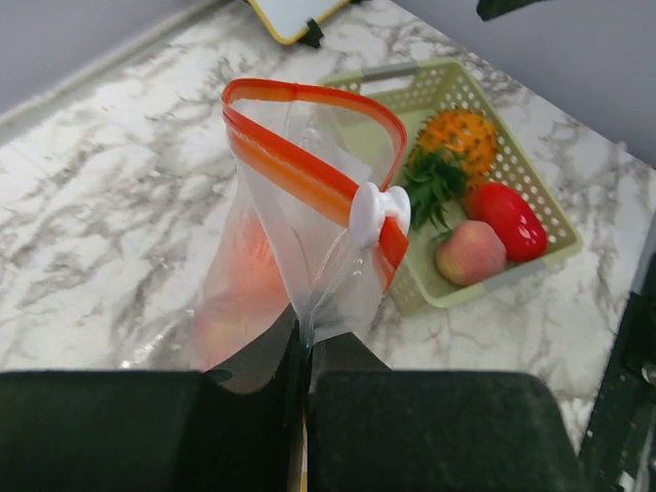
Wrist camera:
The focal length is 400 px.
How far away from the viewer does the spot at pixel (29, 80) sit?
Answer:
471 mm
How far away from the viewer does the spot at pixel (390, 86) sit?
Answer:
563 mm
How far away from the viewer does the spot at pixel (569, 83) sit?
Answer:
659 mm
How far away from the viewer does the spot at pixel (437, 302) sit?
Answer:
372 mm
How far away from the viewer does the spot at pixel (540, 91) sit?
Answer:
690 mm
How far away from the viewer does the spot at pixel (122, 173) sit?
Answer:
458 mm
